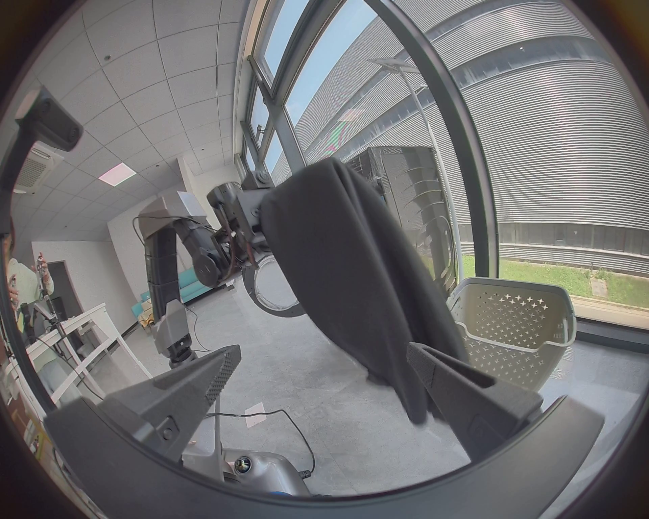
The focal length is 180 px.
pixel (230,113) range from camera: 2.26 meters
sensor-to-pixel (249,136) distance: 2.72 meters
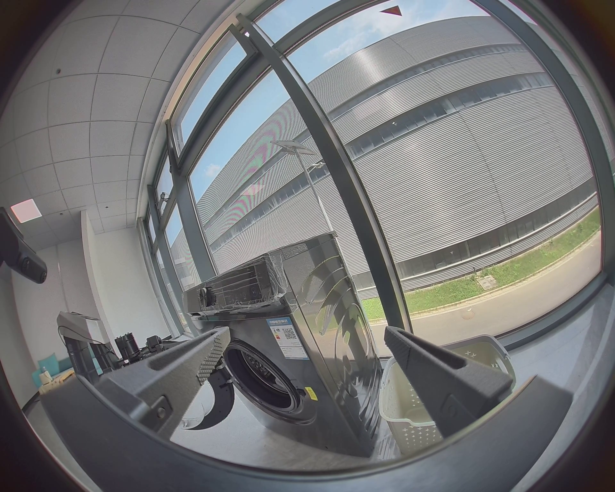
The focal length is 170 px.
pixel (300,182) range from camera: 0.84 meters
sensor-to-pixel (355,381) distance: 0.41 meters
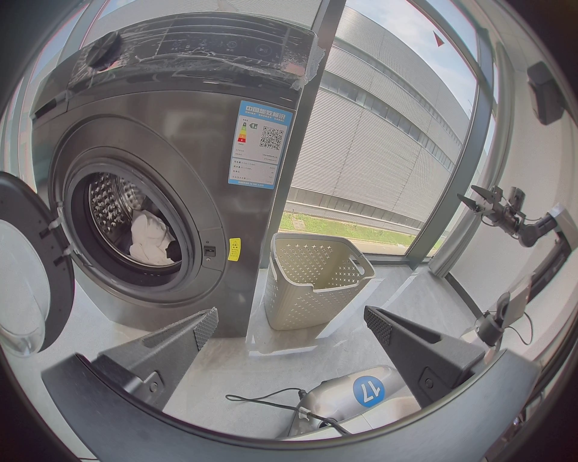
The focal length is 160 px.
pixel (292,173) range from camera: 0.62 meters
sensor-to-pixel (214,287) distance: 0.33 meters
